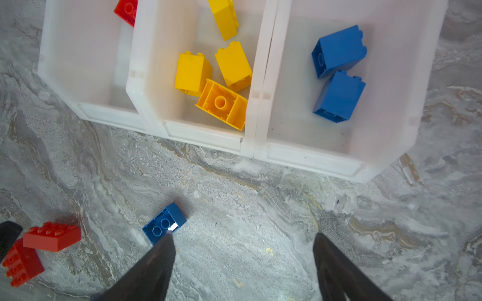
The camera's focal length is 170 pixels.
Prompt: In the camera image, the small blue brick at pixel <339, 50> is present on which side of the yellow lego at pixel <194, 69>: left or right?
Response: right

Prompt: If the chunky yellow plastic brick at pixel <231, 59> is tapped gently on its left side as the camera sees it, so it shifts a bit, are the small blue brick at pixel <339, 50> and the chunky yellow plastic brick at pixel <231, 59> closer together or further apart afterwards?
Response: closer together

